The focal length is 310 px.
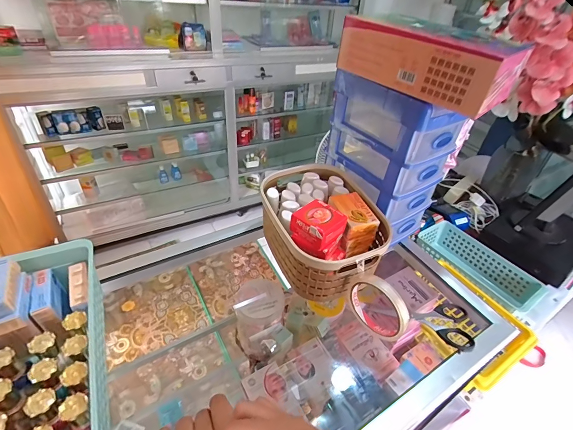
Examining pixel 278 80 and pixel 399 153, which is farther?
pixel 278 80

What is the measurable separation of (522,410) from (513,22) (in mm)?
1569

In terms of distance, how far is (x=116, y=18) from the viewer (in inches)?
61.78

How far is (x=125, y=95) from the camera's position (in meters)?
1.549

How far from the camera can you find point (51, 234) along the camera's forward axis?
1.569 metres

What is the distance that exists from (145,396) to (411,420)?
1219 mm

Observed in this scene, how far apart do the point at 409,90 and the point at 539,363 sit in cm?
167.9

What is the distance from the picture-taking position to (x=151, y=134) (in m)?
1.727

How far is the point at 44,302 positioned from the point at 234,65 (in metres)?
1.497

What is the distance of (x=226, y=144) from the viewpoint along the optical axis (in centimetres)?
183.0

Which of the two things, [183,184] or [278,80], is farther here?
[183,184]

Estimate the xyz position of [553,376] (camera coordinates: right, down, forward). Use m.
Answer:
(1.227, 0.738, 1.401)

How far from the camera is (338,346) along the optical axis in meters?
0.600

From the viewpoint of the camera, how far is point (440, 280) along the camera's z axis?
0.513m

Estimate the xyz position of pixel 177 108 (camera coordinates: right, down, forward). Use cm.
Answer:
(-56.0, -55.2, 164.6)

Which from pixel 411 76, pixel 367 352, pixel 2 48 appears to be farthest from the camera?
pixel 2 48

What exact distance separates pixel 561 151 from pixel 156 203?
2025 mm

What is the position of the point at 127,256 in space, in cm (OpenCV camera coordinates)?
(-85.6, 22.0, 176.5)

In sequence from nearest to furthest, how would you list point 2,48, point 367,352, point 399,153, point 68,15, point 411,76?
1. point 411,76
2. point 399,153
3. point 367,352
4. point 2,48
5. point 68,15

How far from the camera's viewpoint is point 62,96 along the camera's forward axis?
1.501 metres

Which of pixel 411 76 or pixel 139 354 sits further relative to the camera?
pixel 139 354

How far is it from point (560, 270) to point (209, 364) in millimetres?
1309

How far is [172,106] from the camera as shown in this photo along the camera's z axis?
163.2 centimetres
